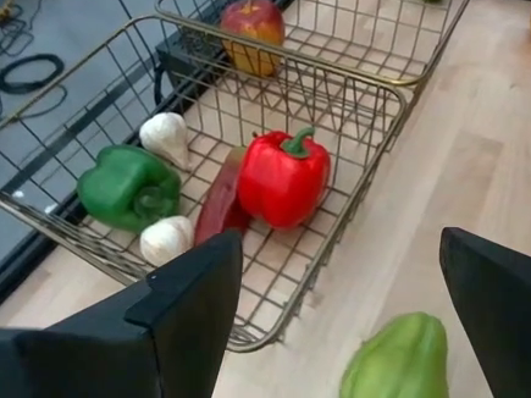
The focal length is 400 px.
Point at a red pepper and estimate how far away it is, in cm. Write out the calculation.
Position in the image: (282, 180)
Edges: (271, 226), (294, 137)
Apparent size = √((294 - 271)² + (226 - 137)²) = 92 px
Real size ≈ 7.9 cm
Depth = focal length × real size / apparent size = 400 × 7.9 / 92 = 34.3 cm
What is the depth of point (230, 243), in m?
0.094
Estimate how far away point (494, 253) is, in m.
0.087
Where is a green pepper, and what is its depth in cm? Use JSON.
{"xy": [128, 186], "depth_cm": 33.3}
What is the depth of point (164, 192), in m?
0.359
